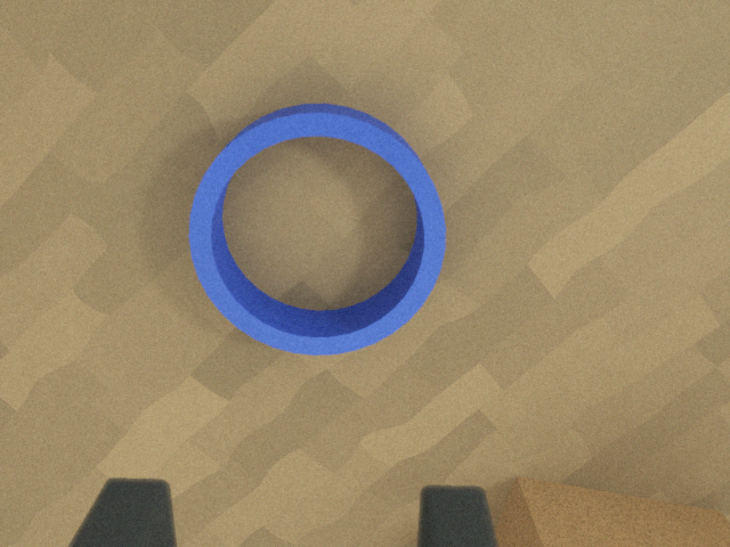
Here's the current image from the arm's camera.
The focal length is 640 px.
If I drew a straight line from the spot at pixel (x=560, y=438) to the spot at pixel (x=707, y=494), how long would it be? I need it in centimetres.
8.3 cm

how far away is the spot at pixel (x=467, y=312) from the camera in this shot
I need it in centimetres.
26.9 cm

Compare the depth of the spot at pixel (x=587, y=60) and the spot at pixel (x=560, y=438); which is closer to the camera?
the spot at pixel (x=587, y=60)

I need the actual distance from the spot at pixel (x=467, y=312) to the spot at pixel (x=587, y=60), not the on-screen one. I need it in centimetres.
10.7 cm

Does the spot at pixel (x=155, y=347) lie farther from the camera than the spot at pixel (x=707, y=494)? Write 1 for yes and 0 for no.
0

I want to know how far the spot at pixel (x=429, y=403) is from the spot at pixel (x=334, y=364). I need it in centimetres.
4.7 cm

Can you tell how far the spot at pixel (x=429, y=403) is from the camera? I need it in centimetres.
28.5 cm

